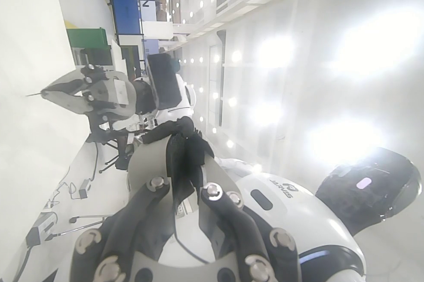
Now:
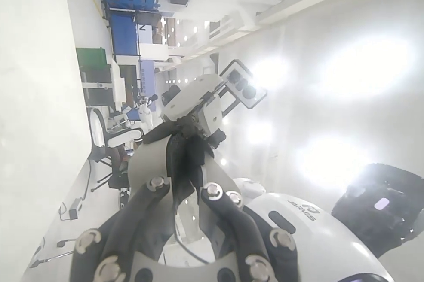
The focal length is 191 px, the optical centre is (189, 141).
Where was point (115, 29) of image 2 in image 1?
[117, 7]
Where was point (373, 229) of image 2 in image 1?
[353, 207]
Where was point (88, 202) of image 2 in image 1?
[97, 183]
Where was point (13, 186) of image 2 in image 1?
[7, 165]
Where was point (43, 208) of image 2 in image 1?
[39, 185]
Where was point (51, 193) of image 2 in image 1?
[47, 172]
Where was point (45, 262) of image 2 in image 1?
[59, 236]
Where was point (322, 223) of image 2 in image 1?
[299, 201]
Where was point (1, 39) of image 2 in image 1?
out of view
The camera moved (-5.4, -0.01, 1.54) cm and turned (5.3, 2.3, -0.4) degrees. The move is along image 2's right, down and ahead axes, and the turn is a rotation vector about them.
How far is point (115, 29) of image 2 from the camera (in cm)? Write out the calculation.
Same point in image 1: (117, 7)
Lens distortion: small
Corrected for the turn = (117, 7) rotated by (-5.3, -2.3, 0.4) degrees = (113, 30)
Parallax in x = 113 − 115 = -2 px, too small to triangulate
Depth ≈ 481.1 cm
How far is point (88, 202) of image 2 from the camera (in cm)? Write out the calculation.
Same point in image 1: (97, 183)
Lens distortion: small
Corrected for the turn = (97, 183) rotated by (-5.3, -2.3, 0.4) degrees = (84, 202)
Parallax in x = 84 − 88 = -4 px, too small to triangulate
Depth ≈ 280.4 cm
